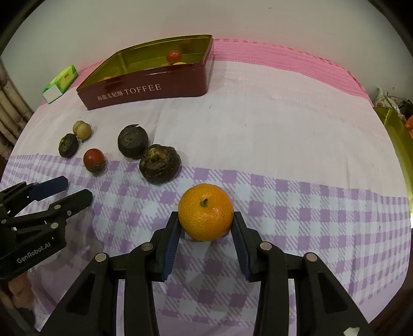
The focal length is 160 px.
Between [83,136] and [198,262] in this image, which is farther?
[83,136]

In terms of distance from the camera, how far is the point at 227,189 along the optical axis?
0.456ft

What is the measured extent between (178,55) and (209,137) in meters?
0.212

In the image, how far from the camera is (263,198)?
5.24 inches

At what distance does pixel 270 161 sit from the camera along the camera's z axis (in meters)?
0.149

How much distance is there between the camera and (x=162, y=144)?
16.6 cm

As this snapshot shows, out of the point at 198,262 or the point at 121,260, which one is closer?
the point at 121,260

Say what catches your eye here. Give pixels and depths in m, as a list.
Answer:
- tin (147, 90): 0.193 m

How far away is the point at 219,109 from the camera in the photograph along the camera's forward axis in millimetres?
186

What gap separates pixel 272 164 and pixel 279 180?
0.017 metres

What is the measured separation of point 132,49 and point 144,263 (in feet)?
1.361

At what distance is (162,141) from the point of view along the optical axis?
6.60 inches

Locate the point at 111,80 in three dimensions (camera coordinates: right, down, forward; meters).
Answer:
(-0.136, -0.138, 0.171)

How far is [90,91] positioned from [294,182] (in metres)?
0.316

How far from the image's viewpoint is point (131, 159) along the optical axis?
0.161 m

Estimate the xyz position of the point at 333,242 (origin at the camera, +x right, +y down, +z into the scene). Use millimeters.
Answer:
(123, 65, 106)

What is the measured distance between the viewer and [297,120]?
0.566 feet

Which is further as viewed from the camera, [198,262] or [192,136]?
[192,136]
